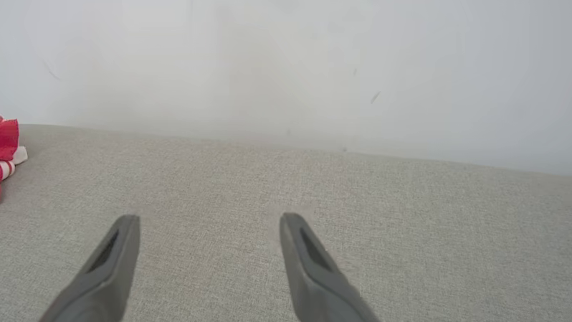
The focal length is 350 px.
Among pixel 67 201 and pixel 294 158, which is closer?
pixel 67 201

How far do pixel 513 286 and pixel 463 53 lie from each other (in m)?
0.296

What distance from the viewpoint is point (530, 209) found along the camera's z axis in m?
0.339

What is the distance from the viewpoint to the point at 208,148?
1.382ft

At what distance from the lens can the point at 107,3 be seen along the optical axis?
499 millimetres

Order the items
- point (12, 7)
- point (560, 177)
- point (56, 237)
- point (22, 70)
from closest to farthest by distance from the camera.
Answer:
point (56, 237) → point (560, 177) → point (12, 7) → point (22, 70)

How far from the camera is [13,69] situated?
60.3 centimetres

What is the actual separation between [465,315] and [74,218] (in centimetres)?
32.3

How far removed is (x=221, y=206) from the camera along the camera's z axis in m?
0.319

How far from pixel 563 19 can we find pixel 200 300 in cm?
47.0

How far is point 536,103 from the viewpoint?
0.483 meters

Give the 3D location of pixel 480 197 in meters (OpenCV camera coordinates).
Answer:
(0.173, 0.034, 0.349)

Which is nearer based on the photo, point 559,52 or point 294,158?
point 294,158

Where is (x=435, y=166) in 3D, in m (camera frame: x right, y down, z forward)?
(0.151, 0.007, 0.396)

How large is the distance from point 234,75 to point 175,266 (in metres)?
0.343

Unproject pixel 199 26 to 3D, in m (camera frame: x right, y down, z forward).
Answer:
(-0.123, -0.191, 0.498)

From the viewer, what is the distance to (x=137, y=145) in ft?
1.373

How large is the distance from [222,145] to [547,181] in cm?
33.5

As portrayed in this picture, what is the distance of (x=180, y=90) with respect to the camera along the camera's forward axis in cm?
56.3

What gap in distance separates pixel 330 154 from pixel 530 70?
25.4 cm

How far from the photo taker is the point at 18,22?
544 mm

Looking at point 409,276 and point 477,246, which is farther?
point 477,246

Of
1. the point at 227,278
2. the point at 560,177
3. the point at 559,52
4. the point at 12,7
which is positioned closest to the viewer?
the point at 227,278
